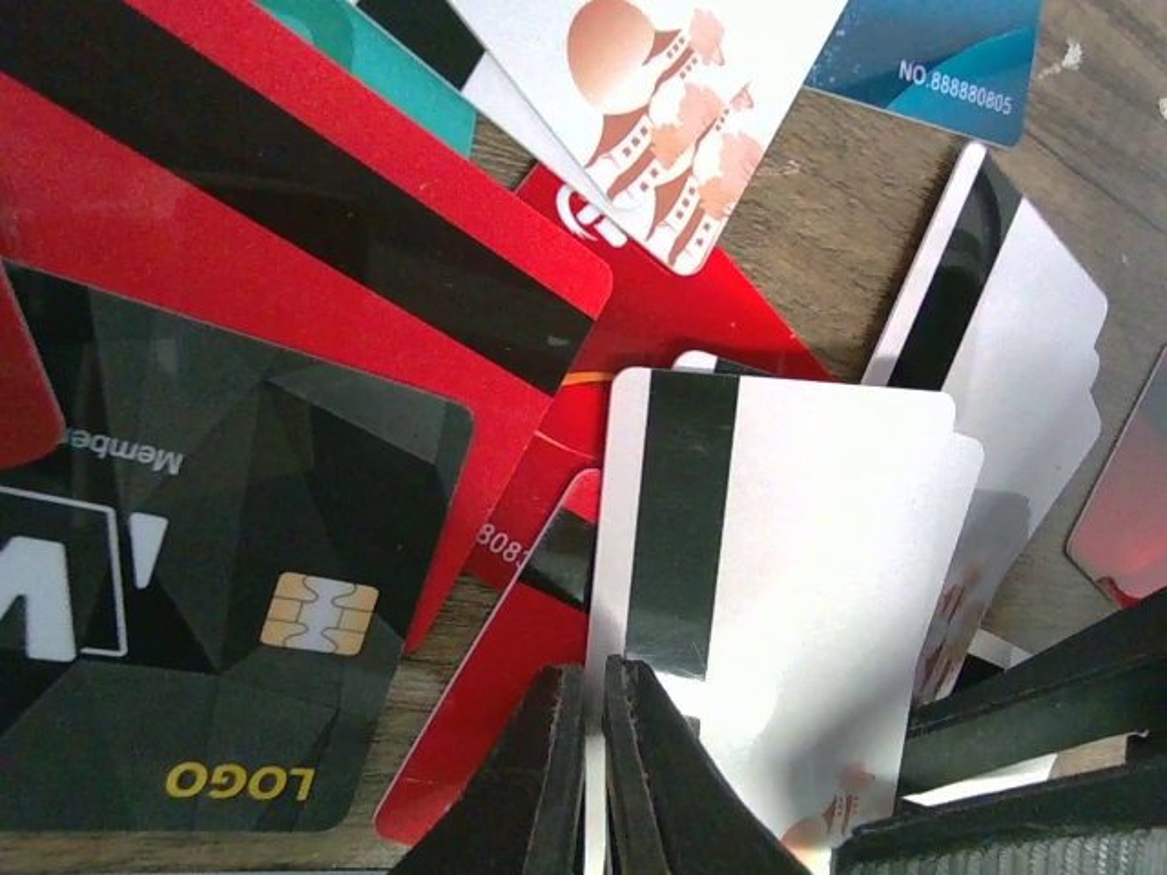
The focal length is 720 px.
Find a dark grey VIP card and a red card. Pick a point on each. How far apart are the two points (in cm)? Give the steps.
Dark grey VIP card: at (216, 551), depth ≈ 7.3 cm
Red card: at (258, 199), depth ≈ 7.0 cm
Offset in the image plane ≈ 3.6 cm
Depth offset = 7.3 - 7.0 = 0.3 cm
Straight-line distance = √(offset in the image plane² + depth offset²) = √(3.6² + 0.3²) = 3.6 cm
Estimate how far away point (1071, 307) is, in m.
0.13
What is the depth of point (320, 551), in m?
0.08
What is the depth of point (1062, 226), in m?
0.13
